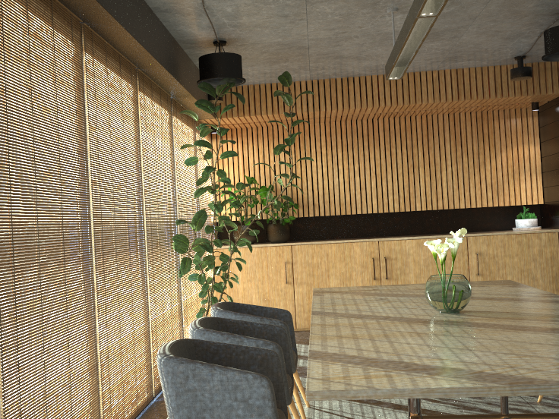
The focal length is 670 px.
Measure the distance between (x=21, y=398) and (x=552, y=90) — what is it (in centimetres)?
794

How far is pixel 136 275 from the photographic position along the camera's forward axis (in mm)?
5739

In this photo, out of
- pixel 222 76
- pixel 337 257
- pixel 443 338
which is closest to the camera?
pixel 443 338

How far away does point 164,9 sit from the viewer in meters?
5.85

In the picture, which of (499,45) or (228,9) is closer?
(228,9)

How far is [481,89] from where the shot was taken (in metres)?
9.11

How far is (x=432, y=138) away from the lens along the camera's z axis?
10257 millimetres

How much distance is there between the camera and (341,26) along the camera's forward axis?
678cm

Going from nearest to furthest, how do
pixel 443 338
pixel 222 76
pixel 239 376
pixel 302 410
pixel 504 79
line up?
pixel 239 376, pixel 443 338, pixel 302 410, pixel 222 76, pixel 504 79

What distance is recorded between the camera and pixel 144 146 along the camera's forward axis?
6.28 meters

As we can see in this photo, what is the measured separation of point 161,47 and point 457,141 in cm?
557

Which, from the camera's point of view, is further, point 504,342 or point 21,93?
point 21,93

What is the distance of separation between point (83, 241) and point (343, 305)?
77.4 inches

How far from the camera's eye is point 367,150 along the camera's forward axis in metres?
10.3

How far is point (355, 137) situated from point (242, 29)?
4.05 meters

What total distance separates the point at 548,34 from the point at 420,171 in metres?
3.71

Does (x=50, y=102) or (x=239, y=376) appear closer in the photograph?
(x=239, y=376)

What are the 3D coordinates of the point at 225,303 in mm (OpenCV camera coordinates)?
(-456, 786, 5622)

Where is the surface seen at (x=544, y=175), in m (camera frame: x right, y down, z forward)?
(3.85, -0.49, 10.04)

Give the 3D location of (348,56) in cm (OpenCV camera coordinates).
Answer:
(81, -181, 804)

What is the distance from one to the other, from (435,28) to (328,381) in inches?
207

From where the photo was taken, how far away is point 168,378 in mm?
3384

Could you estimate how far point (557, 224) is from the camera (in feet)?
31.6
